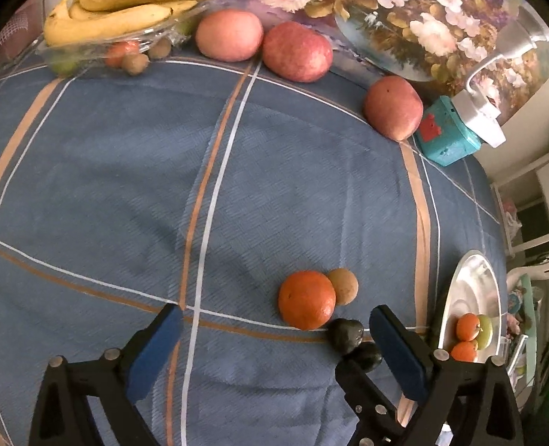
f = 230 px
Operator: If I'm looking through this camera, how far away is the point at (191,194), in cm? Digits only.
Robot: 14.0
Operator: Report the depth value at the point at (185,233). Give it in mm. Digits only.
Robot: 131
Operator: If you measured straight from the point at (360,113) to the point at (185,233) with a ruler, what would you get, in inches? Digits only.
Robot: 9.0
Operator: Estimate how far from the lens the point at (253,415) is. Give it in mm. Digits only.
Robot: 107
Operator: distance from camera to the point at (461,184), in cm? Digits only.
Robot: 29.2
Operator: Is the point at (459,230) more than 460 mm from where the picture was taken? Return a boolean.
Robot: false
